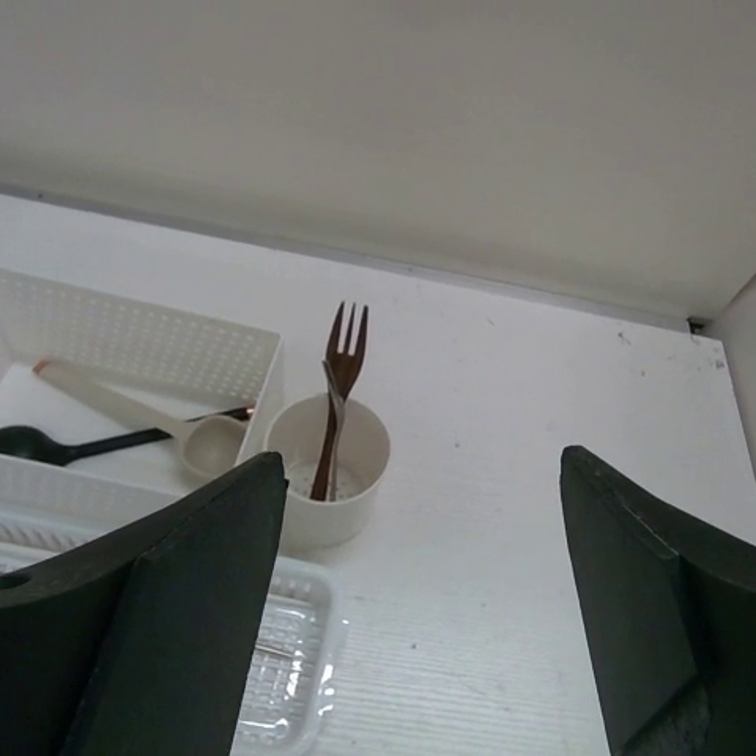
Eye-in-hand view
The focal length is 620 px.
Input: right or left: gripper position relative to the spoon near (208, 441) in the photo?
Output: Right.
Input: Moving the fork near (344, 355) toward the spoon near (208, 441): is that a move to the left or to the right in this view?
Output: Left.
Input: Considering only the vertical axis of the image, is the cup near (312, 523) down or up from the fork near (344, 355)?
Output: Down.
Input: Is the end effector positioned to the left of the cup near (312, 523)?
Output: No.
